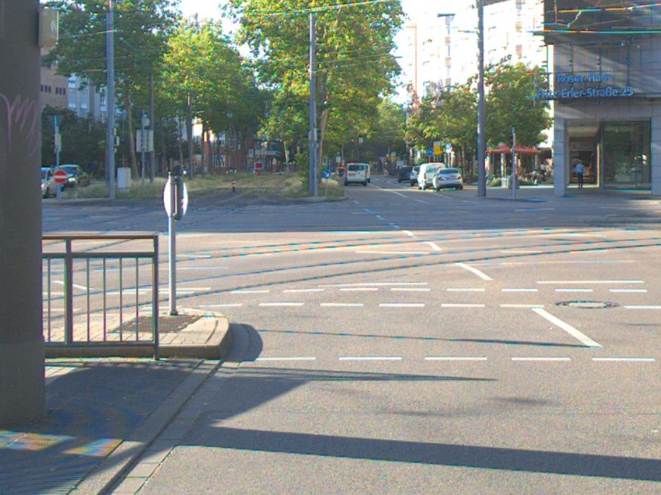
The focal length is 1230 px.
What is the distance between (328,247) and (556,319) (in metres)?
12.5

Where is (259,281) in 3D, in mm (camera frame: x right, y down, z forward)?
(-1004, 458, 17690)

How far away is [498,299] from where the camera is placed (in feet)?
48.4

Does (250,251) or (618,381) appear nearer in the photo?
(618,381)

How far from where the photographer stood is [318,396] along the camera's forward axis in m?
8.61

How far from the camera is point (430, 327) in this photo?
12035 mm

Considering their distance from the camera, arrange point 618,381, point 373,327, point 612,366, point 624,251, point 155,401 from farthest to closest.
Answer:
point 624,251 → point 373,327 → point 612,366 → point 618,381 → point 155,401

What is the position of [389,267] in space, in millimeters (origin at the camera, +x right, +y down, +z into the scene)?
(960, 304, 19875)

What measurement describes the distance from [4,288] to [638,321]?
7.22m

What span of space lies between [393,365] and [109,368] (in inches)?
86.0

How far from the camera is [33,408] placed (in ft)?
25.1

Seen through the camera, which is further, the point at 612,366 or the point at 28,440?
the point at 612,366

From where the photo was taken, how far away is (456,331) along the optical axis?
38.7ft

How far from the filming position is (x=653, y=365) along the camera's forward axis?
31.7ft

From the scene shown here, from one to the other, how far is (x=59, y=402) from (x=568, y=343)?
15.3 feet

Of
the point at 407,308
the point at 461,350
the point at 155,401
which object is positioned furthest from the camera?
the point at 407,308

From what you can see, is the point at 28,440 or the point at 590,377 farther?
the point at 590,377

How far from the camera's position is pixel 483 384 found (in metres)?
8.84

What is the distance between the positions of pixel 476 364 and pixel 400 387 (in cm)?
129

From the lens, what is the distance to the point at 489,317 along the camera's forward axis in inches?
504

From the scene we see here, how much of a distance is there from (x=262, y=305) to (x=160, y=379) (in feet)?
16.6

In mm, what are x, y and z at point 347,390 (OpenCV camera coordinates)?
(120, 961, 8715)

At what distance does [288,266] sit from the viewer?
66.4ft
